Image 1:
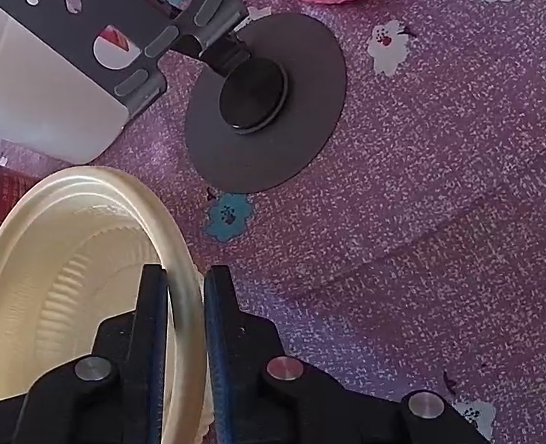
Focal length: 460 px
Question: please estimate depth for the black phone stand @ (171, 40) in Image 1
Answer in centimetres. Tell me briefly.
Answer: About 14.4 cm.

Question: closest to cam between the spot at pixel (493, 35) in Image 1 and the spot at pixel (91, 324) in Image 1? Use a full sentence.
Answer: The closer one is the spot at pixel (493, 35) in Image 1.

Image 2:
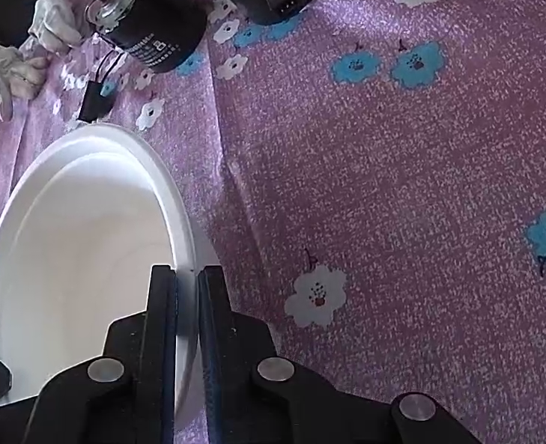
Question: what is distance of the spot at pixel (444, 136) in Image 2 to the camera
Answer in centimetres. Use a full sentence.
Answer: The camera is 16.4 cm from the spot at pixel (444, 136) in Image 2.

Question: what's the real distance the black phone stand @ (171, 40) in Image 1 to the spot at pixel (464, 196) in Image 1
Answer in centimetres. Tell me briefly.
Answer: It comes to 10.9 cm.

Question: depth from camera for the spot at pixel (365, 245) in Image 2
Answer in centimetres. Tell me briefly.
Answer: Roughly 17.1 cm from the viewpoint.

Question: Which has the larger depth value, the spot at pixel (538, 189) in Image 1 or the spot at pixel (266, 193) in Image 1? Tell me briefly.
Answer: Probably the spot at pixel (266, 193) in Image 1.

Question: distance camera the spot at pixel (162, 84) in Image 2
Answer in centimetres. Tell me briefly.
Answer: Roughly 29.7 cm from the viewpoint.

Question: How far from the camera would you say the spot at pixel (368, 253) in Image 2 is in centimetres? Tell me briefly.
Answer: Depth: 16.9 cm.

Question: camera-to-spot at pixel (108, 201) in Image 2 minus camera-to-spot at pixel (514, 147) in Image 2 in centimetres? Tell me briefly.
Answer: About 4.7 cm further away.

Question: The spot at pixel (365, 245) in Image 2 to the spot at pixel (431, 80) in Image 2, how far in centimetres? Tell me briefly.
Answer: Best guess: 7.1 cm.

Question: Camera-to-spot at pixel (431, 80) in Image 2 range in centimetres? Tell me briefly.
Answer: Roughly 17.3 cm.

